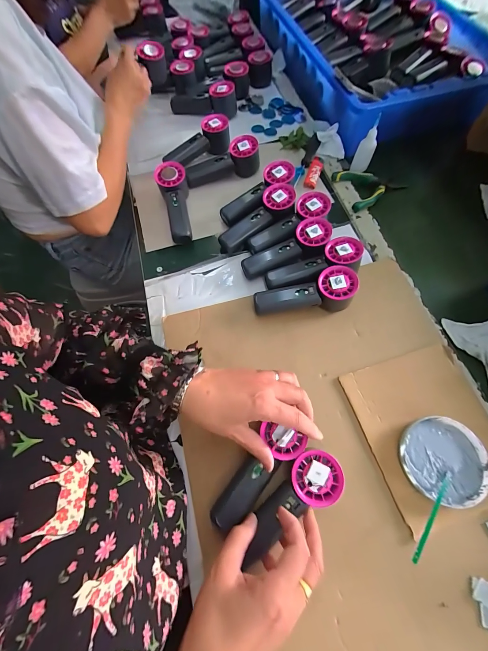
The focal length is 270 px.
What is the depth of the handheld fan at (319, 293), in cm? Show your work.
Endpoints: (255, 293), (358, 289)
Physical size ≈ 16.1 cm
Size in pixels = √((358 − 255)² + (293 − 289)²) = 103 px
Distance from the camera = focal length × physical size / size in pixels = 270 × 16.1 / 103 = 42.2 cm
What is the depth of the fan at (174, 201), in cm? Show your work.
Endpoints: (167, 161), (181, 244)
Physical size ≈ 16.0 cm
Size in pixels = √((181 − 167)² + (244 − 161)²) = 84 px
Distance from the camera = focal length × physical size / size in pixels = 270 × 16.0 / 84 = 51.4 cm
